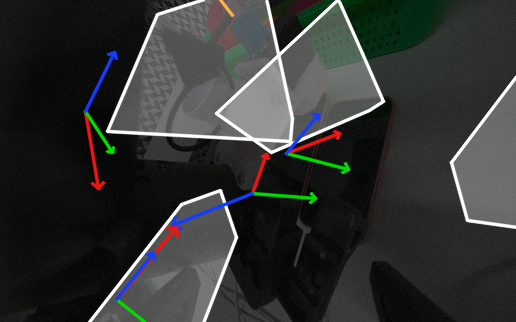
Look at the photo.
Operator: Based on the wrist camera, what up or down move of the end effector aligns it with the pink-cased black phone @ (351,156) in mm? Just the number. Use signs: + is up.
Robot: +13
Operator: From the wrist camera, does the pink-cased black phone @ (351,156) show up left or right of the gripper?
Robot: right
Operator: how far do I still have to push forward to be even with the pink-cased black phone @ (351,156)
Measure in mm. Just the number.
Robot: 110
